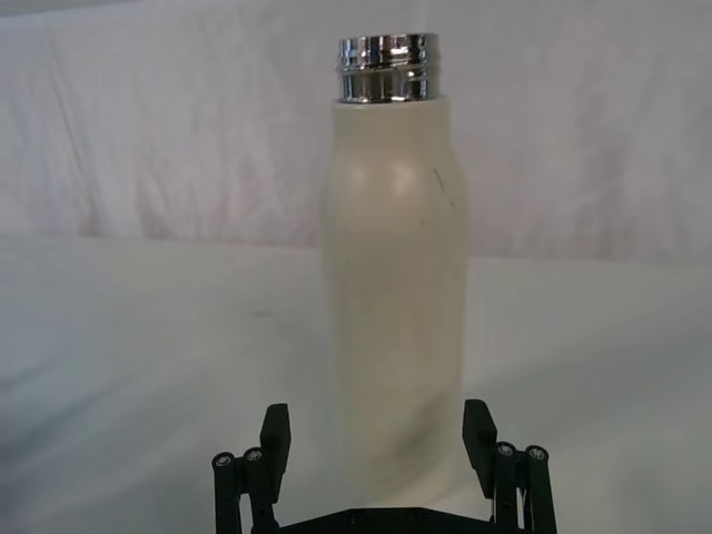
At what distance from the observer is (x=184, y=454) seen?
27.6 centimetres

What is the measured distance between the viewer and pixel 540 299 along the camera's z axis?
419 mm

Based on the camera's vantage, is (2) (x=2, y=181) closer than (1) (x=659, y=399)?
No

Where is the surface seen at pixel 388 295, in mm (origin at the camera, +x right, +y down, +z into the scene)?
(12, 9, 180)

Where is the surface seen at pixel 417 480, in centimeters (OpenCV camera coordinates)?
(2.9, 10.4, 22.0)

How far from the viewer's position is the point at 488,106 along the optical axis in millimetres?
497

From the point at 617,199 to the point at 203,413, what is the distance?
0.49 m

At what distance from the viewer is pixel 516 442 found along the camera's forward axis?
26.6cm

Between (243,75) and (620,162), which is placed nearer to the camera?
(620,162)

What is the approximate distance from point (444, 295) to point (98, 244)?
639 mm

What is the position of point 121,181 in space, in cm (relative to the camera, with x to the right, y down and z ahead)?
(-37.3, -14.5, 68.3)

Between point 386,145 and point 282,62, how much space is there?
443 millimetres

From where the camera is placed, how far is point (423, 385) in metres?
0.20

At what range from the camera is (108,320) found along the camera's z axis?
1.445ft

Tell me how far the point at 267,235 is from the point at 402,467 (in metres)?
0.49

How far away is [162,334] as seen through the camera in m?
0.41

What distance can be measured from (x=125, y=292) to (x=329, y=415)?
1.081 feet

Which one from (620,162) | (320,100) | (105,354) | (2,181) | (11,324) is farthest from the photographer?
(2,181)

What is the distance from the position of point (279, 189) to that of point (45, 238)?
15.98 inches

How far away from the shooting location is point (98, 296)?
19.42 inches

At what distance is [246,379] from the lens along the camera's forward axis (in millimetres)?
341

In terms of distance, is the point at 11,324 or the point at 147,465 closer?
the point at 147,465

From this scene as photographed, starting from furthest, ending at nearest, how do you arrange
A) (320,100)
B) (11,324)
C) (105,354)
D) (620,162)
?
(320,100)
(620,162)
(11,324)
(105,354)
